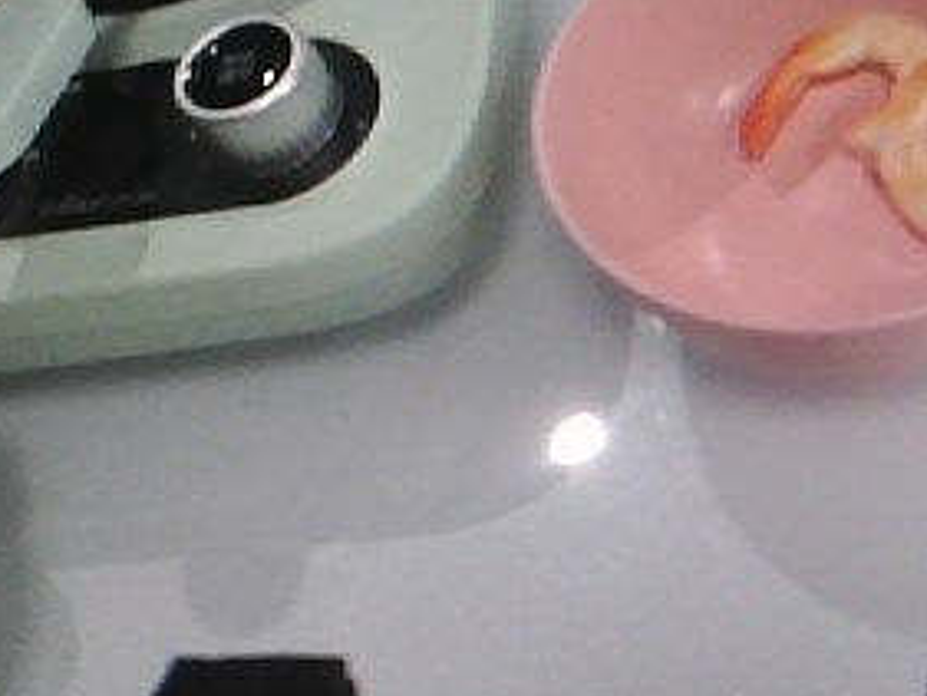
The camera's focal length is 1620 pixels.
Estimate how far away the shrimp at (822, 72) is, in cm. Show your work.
Real size ~ 4.8 cm
Endpoints: (740, 119), (918, 19)
Size in the image = sqrt((918 - 740)**2 + (119 - 19)**2) = 204 px
Distance = focal length * real size / size in the image = 1620 * 4.8 / 204 = 38.1 cm
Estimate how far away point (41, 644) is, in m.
0.382
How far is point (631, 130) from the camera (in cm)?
37.2
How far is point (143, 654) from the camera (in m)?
0.374
